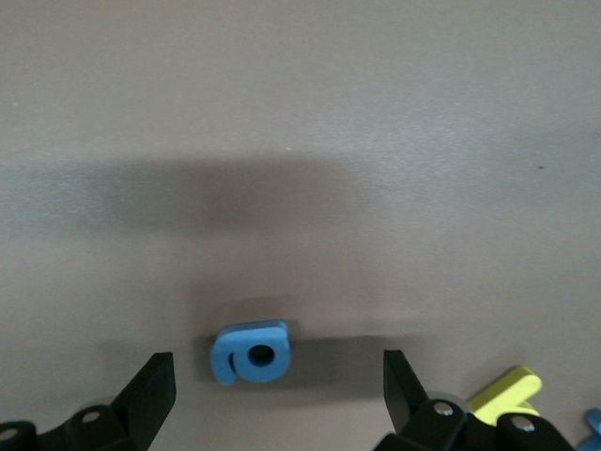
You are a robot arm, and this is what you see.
depth from camera for pixel (x=576, y=269)
Measure in m. A rough figure will do. -> 0.15 m
How far back from the lens is the blue letter located at (x=251, y=353) in m? A rough figure will do. -> 0.16 m
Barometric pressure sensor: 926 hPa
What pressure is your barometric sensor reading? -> 926 hPa
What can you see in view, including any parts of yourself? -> Blue and yellow foam-like pieces, and black gripper fingers
How far is the blue letter located at (x=251, y=353) away from pixel (x=580, y=278) in m? A rough figure will do. -> 0.14 m
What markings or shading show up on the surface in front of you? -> Soft dark shadows and a few tiny specks
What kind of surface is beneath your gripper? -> It is a plain, smooth, greyish-beige surface with a slight sheen.
